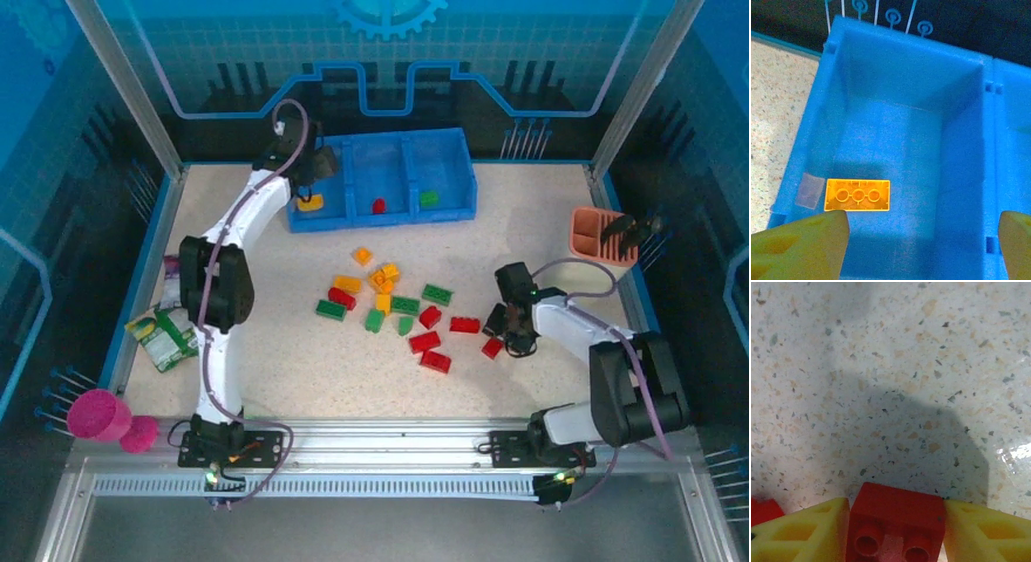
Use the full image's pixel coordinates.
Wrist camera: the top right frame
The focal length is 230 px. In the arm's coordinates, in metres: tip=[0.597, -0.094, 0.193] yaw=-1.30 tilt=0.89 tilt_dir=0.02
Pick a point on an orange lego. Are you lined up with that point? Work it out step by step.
Orange lego: pixel (858, 194)
Where the gripper would land if it went straight down: (877, 226)
Error right in the picture ≈ -0.025 m
Error up in the picture ≈ 0.031 m
Picture right, in the arm's axes = (cos(yaw), sin(yaw)) = (cos(-1.30), sin(-1.30)) = (0.267, -0.964)
Picture up, in the arm's axes = (-sin(yaw), cos(yaw)) = (0.964, 0.267)
Move = error right · picture right + error up · picture up = -0.025 · (0.267, -0.964) + 0.031 · (0.964, 0.267) = (0.023, 0.032) m
Goal = tip + move = (0.597, -0.094) + (0.023, 0.032) = (0.620, -0.062) m
Length of the move = √(0.023² + 0.032²) = 0.039 m
Lined up (within 0.02 m)? 0.039 ≥ 0.02, so no
